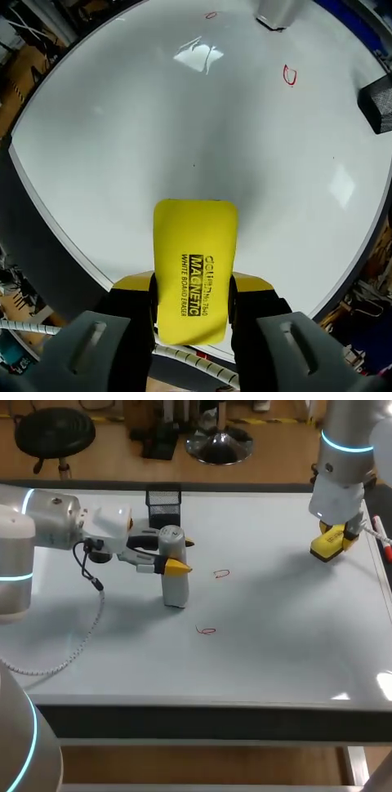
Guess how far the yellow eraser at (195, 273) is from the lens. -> roughly 8.6 cm
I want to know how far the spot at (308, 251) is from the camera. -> roughly 16.7 cm
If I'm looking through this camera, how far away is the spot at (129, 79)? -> roughly 15.8 cm
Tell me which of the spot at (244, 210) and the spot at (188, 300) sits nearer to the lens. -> the spot at (188, 300)
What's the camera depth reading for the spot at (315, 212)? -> roughly 16.6 cm
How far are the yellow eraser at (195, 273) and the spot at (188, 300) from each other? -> roughly 1.9 cm
